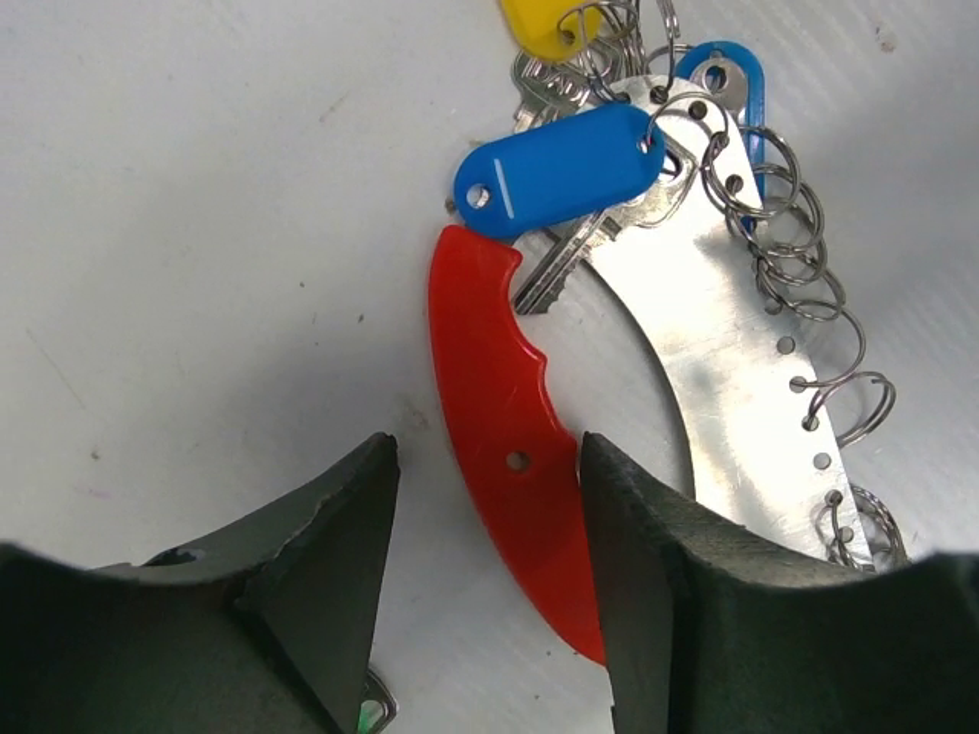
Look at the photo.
Tell me how wide the blue key near (589, 161) is.
22 mm

I'd like the real length of the blue key near (589, 161), please.
51 mm

So how far is the blue key near (589, 161) from the yellow-capped key near (525, 23)?
38 mm

What's the distance from my viewpoint to the blue key near (589, 161)?
136 mm

